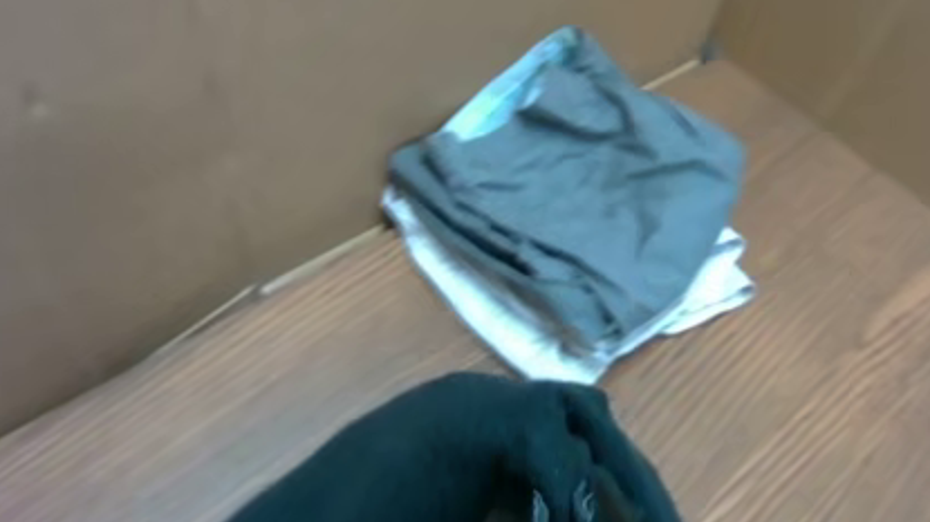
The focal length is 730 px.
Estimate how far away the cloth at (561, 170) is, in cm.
69.1
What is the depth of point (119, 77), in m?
0.415
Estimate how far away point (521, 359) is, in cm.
61.5
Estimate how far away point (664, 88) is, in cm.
93.4
